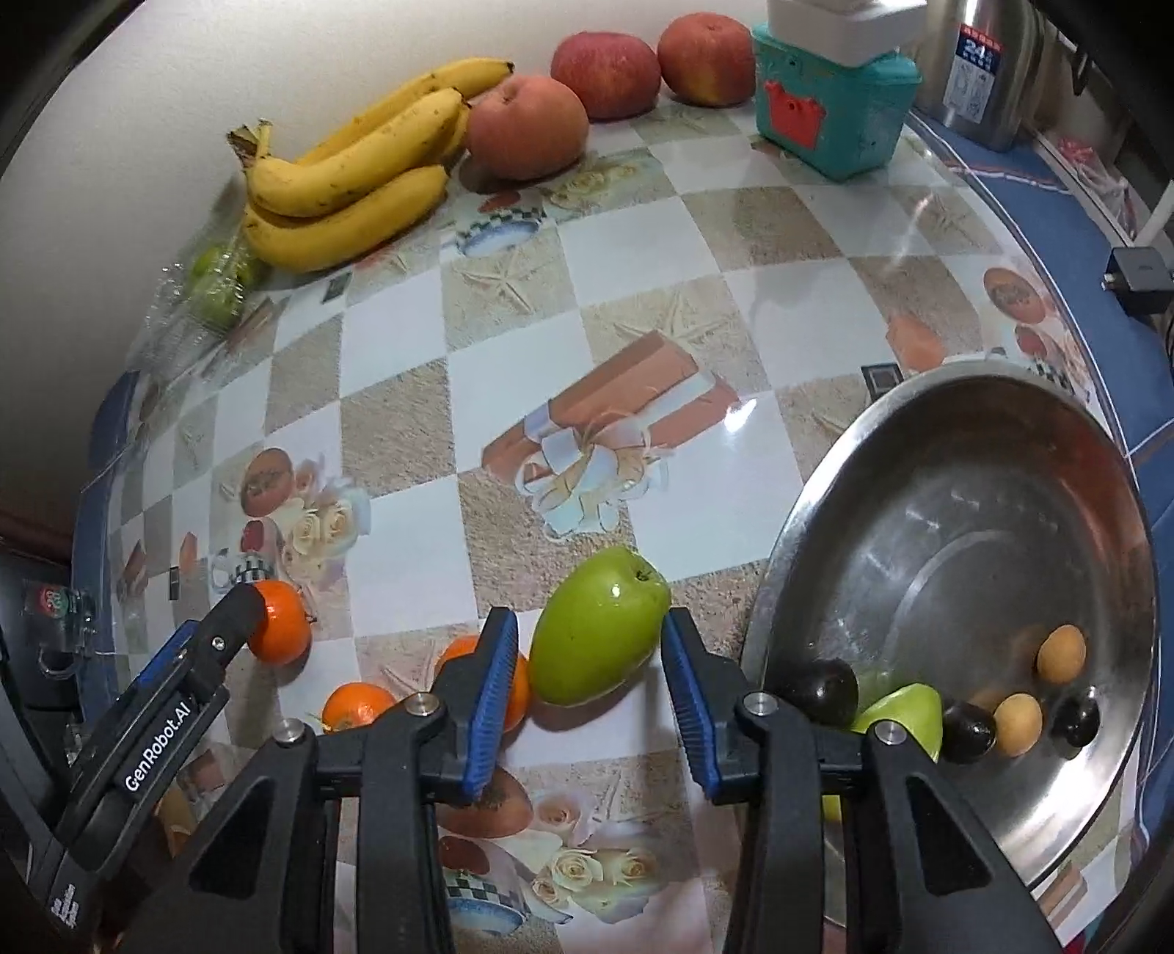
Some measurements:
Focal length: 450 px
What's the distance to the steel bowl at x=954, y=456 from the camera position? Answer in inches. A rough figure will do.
5 in

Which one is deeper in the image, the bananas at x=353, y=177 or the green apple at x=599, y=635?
The bananas

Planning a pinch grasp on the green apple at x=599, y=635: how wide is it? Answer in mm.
36 mm

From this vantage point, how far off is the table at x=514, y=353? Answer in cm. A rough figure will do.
19 cm

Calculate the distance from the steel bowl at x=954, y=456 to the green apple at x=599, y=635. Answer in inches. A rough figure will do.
6 in

